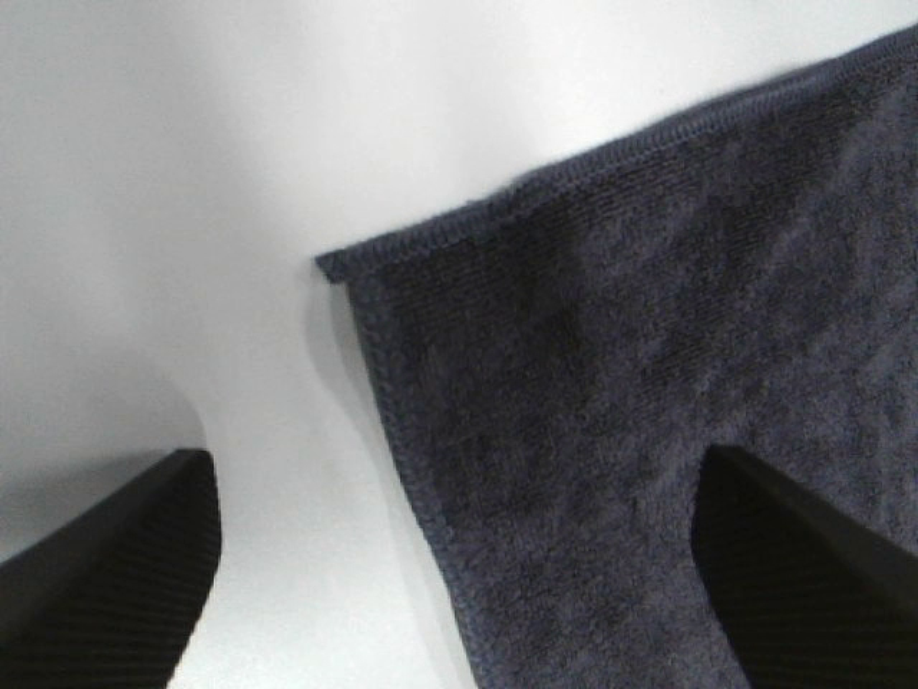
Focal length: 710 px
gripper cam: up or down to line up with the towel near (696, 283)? up
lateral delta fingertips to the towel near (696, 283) 57 mm right
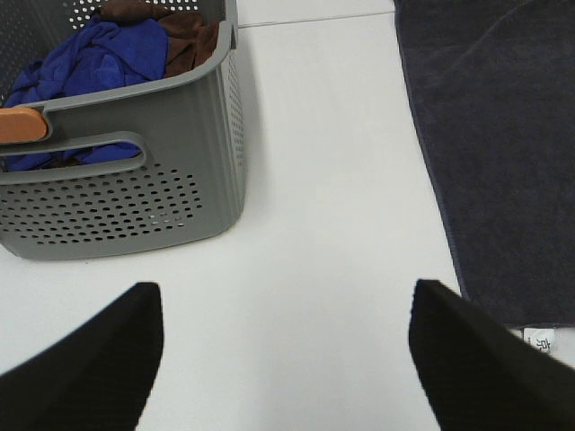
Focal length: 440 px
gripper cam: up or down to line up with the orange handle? up
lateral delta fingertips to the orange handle 160 mm left
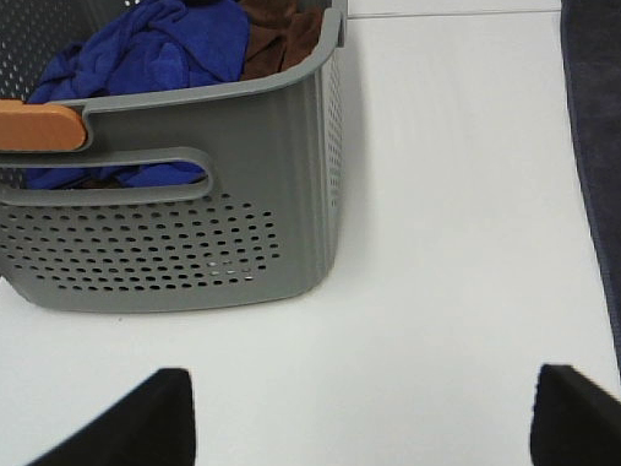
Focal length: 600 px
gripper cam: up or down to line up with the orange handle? up
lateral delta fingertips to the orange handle 162 mm left
